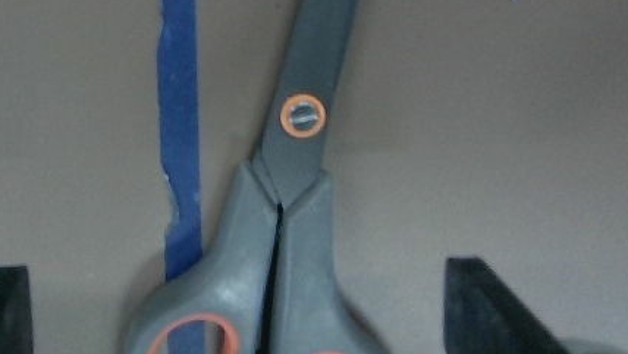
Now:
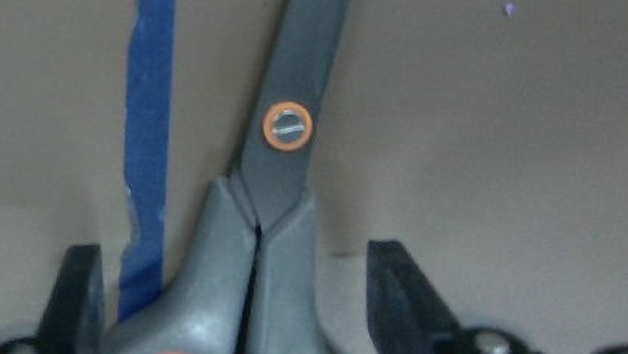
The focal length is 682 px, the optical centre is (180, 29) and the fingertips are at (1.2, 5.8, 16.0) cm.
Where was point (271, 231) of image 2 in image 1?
[291, 208]
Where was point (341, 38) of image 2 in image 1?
[351, 33]
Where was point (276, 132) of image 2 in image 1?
[292, 122]
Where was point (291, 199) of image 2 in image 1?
[308, 180]
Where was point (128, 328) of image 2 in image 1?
[168, 290]
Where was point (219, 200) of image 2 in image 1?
[243, 182]
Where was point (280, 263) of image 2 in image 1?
[300, 236]
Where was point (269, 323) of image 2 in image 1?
[291, 289]
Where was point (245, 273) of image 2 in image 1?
[269, 246]
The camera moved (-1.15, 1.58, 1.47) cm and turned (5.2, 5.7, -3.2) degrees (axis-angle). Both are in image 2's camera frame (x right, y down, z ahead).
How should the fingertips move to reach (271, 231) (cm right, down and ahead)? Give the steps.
In image 1: (291, 208)
Lens distortion: small
With the camera's turn undone = (291, 208) rotated by (-5.2, -5.7, 3.2) degrees = (212, 278)
Disparity in x = 212 - 271 = -59 px
Pixels from centre = 212 - 180 = 32 px
Depth = (focal length * move right - pixels from centre * move ahead) / disparity = (682 * (-1.15) - 32 * 1.47) / (-59) = (-784.3 - 47.04) / (-59) = -831.34 / (-59) = 14.1 cm
Right of the camera = (x - centre x) * depth / focal length = (271 - 180) * 14.1 / 682 = 1.9 cm
Down from the camera = (y - centre y) * depth / focal length = (231 - 29) * 14.1 / 682 = 4.2 cm
Offset = (right, down, depth) - fingertips = (1.9, 4.2, 14.1) - (1.2, 5.8, 16.0) = (0.7, -1.6, -1.9) cm
Between the fingers? maybe
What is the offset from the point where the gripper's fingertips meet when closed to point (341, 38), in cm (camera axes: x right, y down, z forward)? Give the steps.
In image 1: (351, 33)
Lens distortion: small
With the camera's turn undone = (351, 33) rotated by (-5.2, -5.7, 3.2) degrees = (279, 102)
Disparity in y = 102 - 38 = 64 px
Pixels from centre = 102 - 29 = 73 px
Depth = (focal length * move down - pixels from centre * move ahead) / disparity = (682 * 1.58 - 73 * 1.47) / 64 = (1077.56 - 107.31) / 64 = 970.25 / 64 = 15.2 cm
Right of the camera = (x - centre x) * depth / focal length = (341 - 180) * 15.2 / 682 = 3.6 cm
Down from the camera = (y - centre y) * depth / focal length = (38 - 29) * 15.2 / 682 = 0.2 cm
Offset = (right, down, depth) - fingertips = (3.6, 0.2, 15.2) - (1.2, 5.8, 16.0) = (2.4, -5.6, -0.8) cm
Between the fingers? no
